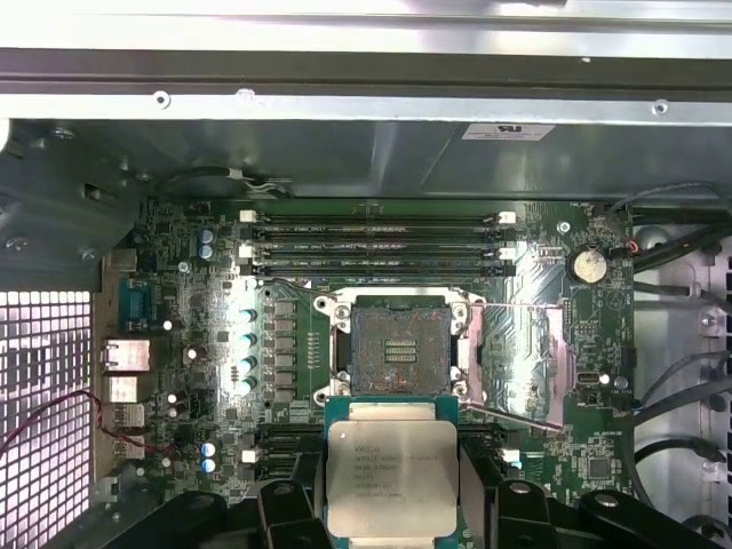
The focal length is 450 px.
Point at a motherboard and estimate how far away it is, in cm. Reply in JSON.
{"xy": [268, 309], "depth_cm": 27.2}
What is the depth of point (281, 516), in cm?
9.4
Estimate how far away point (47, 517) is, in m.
0.20
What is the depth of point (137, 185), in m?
0.22
